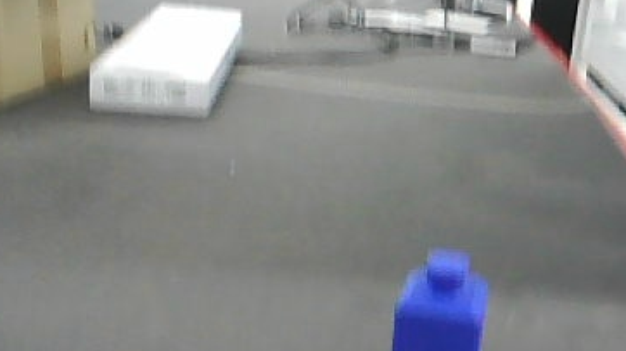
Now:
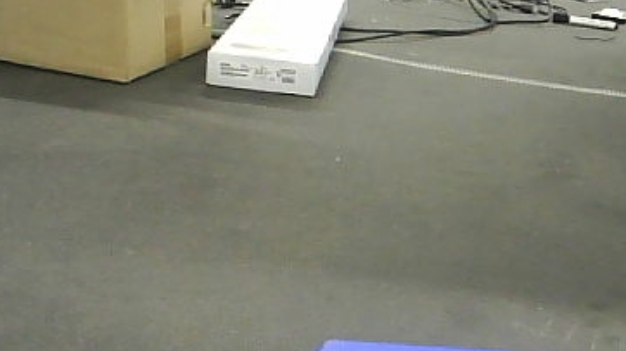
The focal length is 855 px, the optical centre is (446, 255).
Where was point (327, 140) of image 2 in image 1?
[221, 152]
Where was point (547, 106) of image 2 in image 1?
[451, 117]
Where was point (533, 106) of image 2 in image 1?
[437, 118]
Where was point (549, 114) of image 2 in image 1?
[453, 125]
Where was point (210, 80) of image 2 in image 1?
[93, 100]
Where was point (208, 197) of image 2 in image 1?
[86, 207]
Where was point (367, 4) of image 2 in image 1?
[265, 35]
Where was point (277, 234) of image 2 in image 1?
[163, 237]
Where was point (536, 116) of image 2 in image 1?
[441, 126]
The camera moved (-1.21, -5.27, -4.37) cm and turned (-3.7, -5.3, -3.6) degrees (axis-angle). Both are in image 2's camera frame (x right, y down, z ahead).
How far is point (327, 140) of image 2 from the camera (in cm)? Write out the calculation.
Match in image 1: (221, 152)
Lens distortion: small
Corrected for the turn = (221, 152) rotated by (3.7, 5.3, 3.6) degrees = (310, 87)
Parallax in y = 87 - 140 = -53 px
Pixels from centre = 87 - 255 = -168 px
Depth = (focal length * move down - pixels from centre * move ahead) / parallax = (855 * (-5.27) - (-168) * (-4.37)) / (-53) = (-4505.85 - 734.16) / (-53) = -5240.01 / (-53) = 98.9 cm
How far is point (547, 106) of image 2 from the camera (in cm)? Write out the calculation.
Match in image 1: (451, 117)
Lens distortion: small
Corrected for the turn = (451, 117) rotated by (3.7, 5.3, 3.6) degrees = (542, 62)
Parallax in y = 62 - 106 = -44 px
Pixels from centre = 62 - 255 = -193 px
Depth = (focal length * move down - pixels from centre * move ahead) / parallax = (855 * (-5.27) - (-193) * (-4.37)) / (-44) = (-4505.85 - 843.41) / (-44) = -5349.26 / (-44) = 121.6 cm
